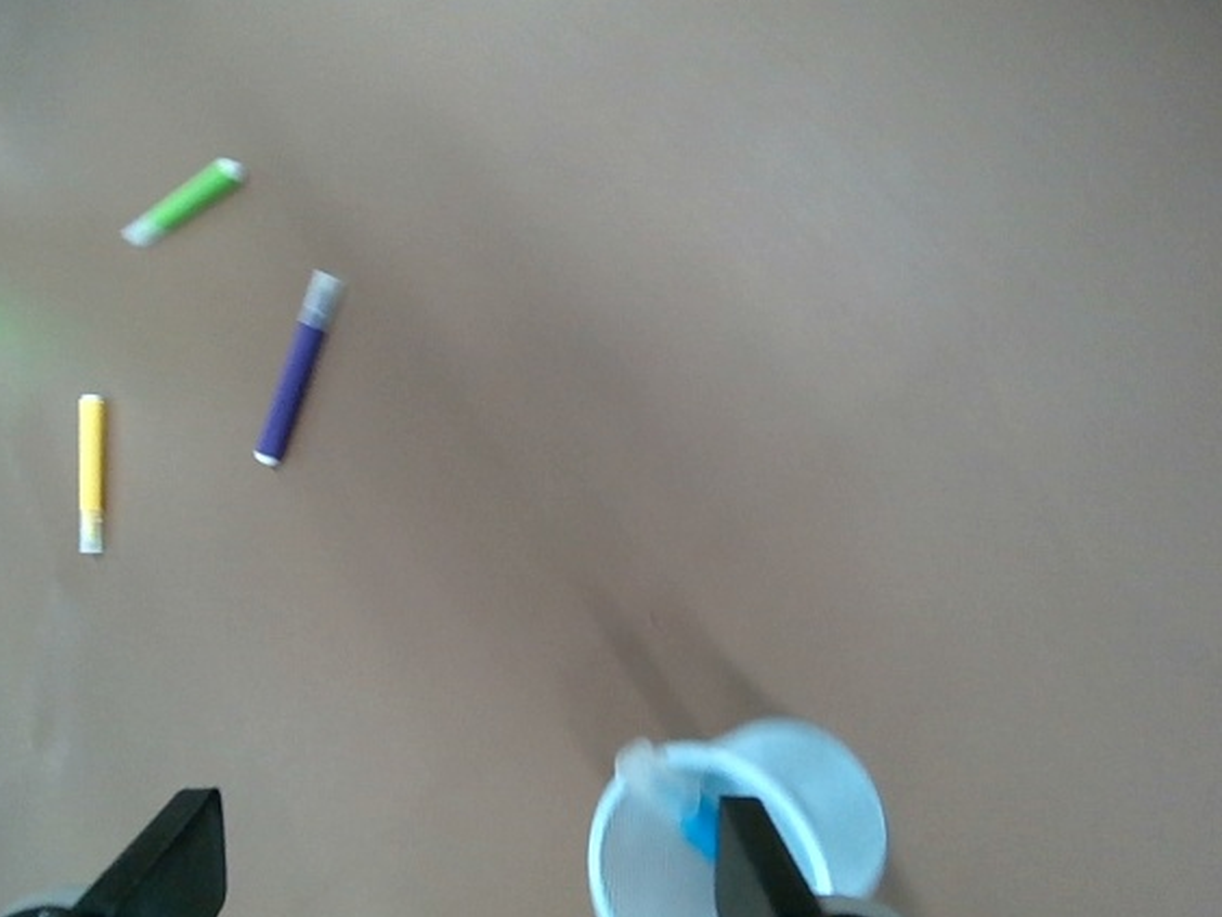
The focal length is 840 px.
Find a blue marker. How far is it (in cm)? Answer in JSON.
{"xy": [323, 289], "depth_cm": 54.3}
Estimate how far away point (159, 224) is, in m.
0.660
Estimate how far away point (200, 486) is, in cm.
61.2
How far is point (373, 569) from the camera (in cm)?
50.9
